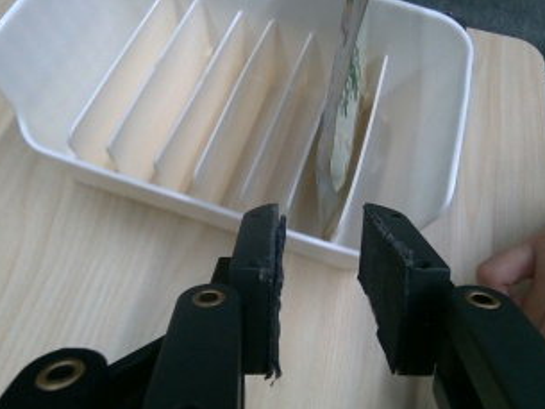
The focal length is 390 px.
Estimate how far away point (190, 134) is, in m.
0.229
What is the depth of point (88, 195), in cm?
25.7
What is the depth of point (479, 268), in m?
0.243
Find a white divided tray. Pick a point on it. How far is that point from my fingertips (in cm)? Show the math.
Where the fingertips would meet: at (320, 238), depth ≈ 11.4 cm
White divided tray: at (165, 90), depth ≈ 24.1 cm
Ahead = object depth − fingertip depth = 24.1 − 11.4 = 12.7 cm
Right of the fingertips ≈ -8.6 cm
Down from the fingertips ≈ -8.4 cm
Distance = √(ahead² + right² + down²) = √(12.7² + (-8.6)² + (-8.4)²) = 17.5 cm
